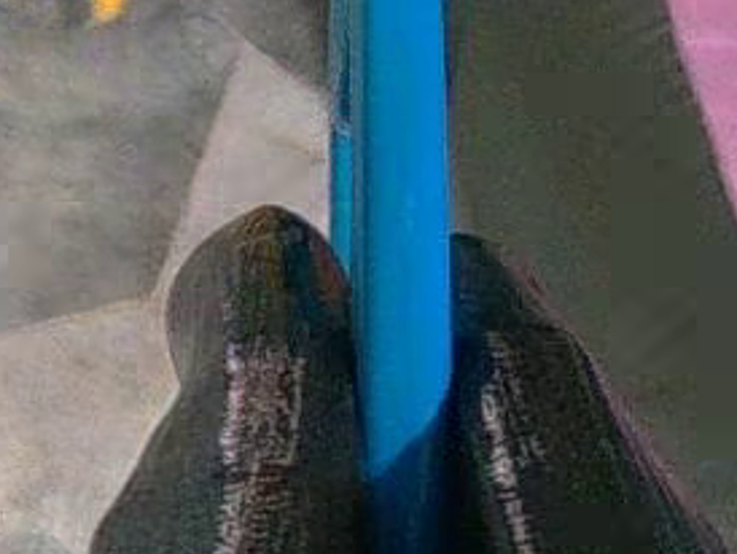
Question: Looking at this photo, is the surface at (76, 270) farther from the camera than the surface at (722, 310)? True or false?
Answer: True.

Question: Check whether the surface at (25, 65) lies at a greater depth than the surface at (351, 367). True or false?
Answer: True.

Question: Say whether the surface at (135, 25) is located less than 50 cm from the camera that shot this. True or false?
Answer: False.

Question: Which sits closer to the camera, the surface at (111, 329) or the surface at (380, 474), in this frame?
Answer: surface at (380, 474)

